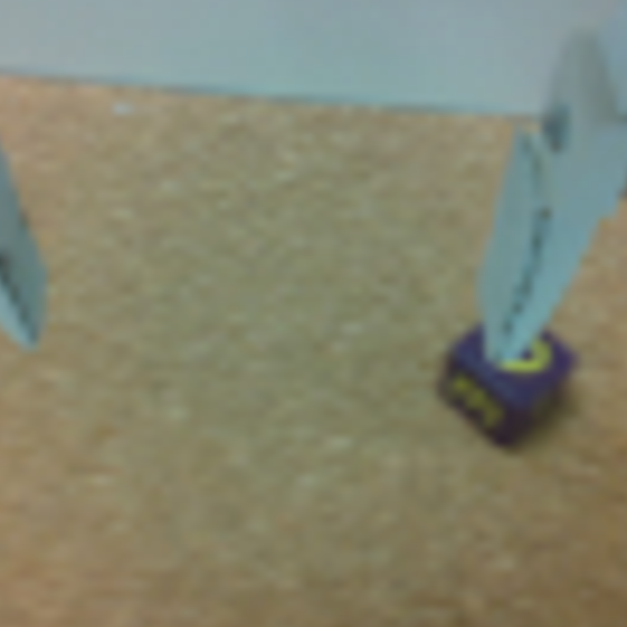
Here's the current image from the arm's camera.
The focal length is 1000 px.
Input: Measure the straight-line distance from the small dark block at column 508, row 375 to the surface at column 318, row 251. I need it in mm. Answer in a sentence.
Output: The vector from the small dark block at column 508, row 375 to the surface at column 318, row 251 has a length of 110 millimeters.
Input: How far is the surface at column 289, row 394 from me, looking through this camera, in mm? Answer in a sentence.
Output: From where the picture was taken, the surface at column 289, row 394 is about 388 millimeters away.
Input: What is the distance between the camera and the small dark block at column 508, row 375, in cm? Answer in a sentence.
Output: The small dark block at column 508, row 375 sits 35.5 centimeters from the camera.
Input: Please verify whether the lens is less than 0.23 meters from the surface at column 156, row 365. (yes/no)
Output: No
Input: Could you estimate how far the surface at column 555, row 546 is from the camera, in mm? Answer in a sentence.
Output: The surface at column 555, row 546 appears at a camera distance of 357 millimeters.
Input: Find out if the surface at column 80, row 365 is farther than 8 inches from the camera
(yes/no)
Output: Yes
